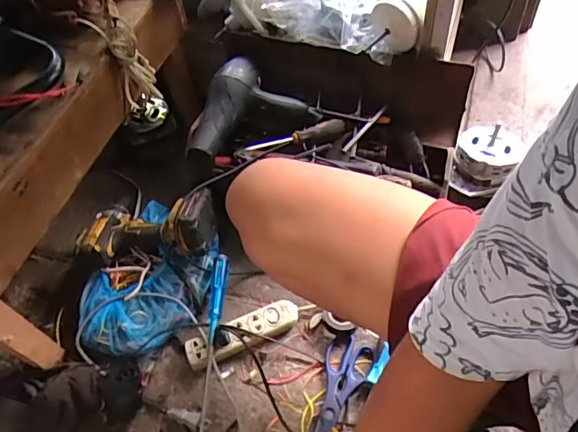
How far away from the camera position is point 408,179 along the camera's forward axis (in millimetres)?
795

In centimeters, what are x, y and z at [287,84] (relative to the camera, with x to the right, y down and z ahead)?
(-0.3, -25.4, 91.6)

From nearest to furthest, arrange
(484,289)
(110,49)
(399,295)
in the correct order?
(484,289) → (399,295) → (110,49)

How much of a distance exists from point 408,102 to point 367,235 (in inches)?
17.16

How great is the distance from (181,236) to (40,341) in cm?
24.9

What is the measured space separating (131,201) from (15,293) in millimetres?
253

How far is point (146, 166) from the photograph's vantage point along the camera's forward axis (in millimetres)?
1008

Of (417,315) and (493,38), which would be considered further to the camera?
(493,38)

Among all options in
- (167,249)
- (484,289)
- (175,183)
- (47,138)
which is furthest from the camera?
(175,183)

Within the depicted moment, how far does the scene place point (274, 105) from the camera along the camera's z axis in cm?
86.3

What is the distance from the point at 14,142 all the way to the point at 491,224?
0.574 metres

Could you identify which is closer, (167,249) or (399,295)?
(399,295)

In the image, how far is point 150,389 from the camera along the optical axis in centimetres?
74.4

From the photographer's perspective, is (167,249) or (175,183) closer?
(167,249)

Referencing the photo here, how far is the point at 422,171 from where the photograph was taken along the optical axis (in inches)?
32.67

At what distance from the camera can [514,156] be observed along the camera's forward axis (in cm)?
99.8

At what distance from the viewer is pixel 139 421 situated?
0.713 m

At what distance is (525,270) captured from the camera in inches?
10.30

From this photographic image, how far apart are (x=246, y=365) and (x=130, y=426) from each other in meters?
0.184

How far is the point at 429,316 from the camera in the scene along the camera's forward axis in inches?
13.52

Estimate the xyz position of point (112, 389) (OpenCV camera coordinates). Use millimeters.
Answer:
(-263, 260, 734)

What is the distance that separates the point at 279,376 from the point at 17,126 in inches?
19.75

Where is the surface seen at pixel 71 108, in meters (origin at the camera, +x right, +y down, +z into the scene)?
(-0.299, -0.149, 0.662)
